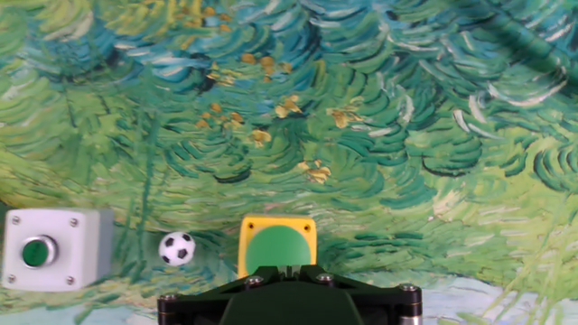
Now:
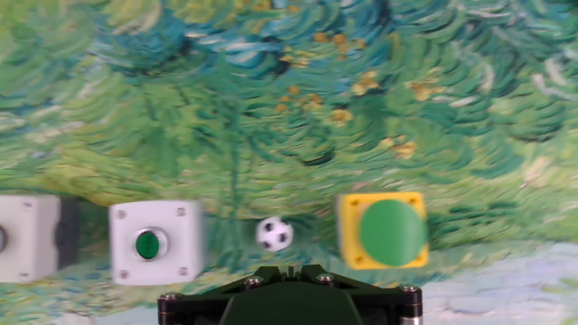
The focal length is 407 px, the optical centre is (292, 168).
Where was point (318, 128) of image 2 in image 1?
[236, 147]
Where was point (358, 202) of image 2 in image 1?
[253, 225]
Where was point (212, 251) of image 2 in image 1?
[116, 260]
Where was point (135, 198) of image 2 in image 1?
[46, 201]
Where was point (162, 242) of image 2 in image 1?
[50, 251]
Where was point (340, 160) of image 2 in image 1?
[255, 179]
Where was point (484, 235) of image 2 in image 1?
[387, 263]
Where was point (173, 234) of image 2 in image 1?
[64, 244]
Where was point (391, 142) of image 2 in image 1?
[307, 165]
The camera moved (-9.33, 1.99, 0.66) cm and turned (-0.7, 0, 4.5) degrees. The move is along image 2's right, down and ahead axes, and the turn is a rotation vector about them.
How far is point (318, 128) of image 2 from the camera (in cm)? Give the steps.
Same point in image 1: (236, 147)
Lens distortion: small
Corrected for the turn = (236, 147) rotated by (0.7, 0, -4.5) degrees = (234, 146)
Shift in x = 234 - 318 = -84 px
Pixels from centre = 234 - 292 = -58 px
Depth = (focal length · move right - pixels from centre · move ahead) / shift = (407 · (-9.33) - (-58) · 0.66) / (-84) = (-3797.31 - (-38.28)) / (-84) = -3759.03 / (-84) = 44.8 cm
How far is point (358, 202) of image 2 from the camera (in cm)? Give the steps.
Same point in image 1: (253, 225)
Lens distortion: small
Corrected for the turn = (253, 225) rotated by (0.7, 0, -4.5) degrees = (257, 223)
Shift in x = 257 - 358 = -101 px
Pixels from centre = 257 - 292 = -35 px
Depth = (focal length · move right - pixels from centre · move ahead) / shift = (407 · (-9.33) - (-35) · 0.66) / (-101) = (-3797.31 - (-23.1)) / (-101) = -3774.21 / (-101) = 37.4 cm
